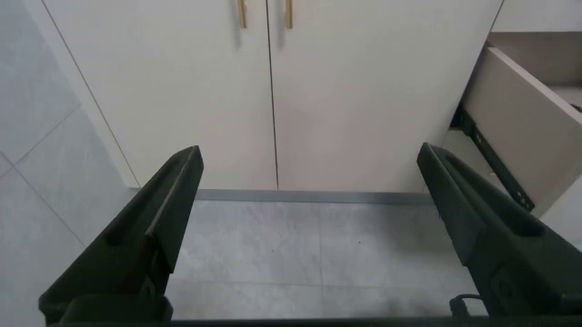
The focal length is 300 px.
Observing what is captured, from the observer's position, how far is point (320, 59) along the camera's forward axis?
587 millimetres

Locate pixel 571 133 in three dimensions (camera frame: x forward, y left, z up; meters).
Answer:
(0.404, -0.391, 0.045)

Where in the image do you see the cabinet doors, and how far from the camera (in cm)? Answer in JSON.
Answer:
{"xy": [272, 82], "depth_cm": 62.6}

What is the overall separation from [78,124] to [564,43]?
3.497ft

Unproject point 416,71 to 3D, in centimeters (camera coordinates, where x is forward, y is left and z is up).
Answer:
(60.0, -26.1, 19.4)

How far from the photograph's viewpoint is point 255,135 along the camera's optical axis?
2.387ft

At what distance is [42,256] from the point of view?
58.2 cm

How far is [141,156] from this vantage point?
0.785 m

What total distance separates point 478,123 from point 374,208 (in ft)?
1.431

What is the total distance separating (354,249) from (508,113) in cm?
52.0

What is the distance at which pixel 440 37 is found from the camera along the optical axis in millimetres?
552

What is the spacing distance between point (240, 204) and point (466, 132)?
2.226 feet

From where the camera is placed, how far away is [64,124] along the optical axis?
63.0 cm

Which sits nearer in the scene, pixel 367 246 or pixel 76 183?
pixel 76 183

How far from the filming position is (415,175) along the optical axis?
807 millimetres

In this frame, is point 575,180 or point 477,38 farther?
point 477,38

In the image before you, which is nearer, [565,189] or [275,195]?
[565,189]

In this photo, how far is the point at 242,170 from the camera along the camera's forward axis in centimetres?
81.5
